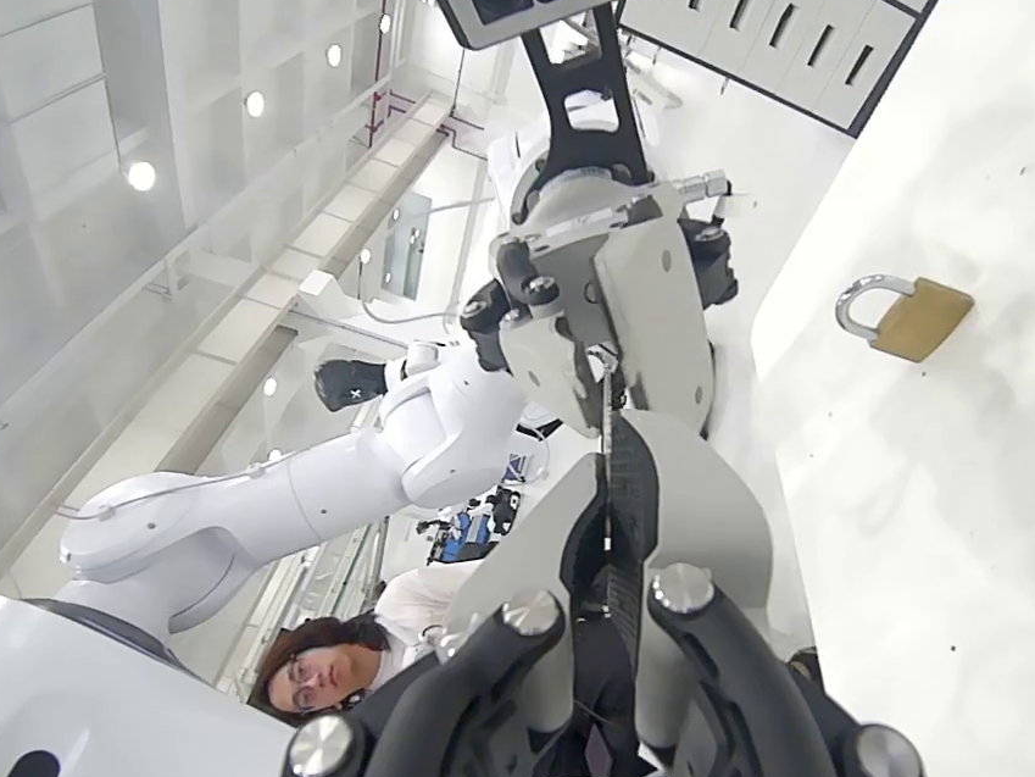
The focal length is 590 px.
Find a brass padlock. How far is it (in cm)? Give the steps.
Pixel: (929, 311)
Edge pixels: (887, 352), (912, 283)
Apparent size = sqrt((912 - 887)**2 + (352 - 283)**2) = 73 px
True size ~ 3.8 cm
Depth = focal length * true size / apparent size = 590 * 3.8 / 73 = 30.7 cm
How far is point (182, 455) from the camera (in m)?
4.107
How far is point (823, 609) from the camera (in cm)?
33.9
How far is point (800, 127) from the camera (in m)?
2.495
